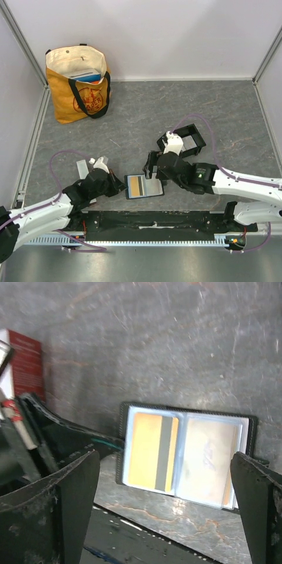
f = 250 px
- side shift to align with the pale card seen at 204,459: 42 millimetres right
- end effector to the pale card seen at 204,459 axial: 64 millimetres
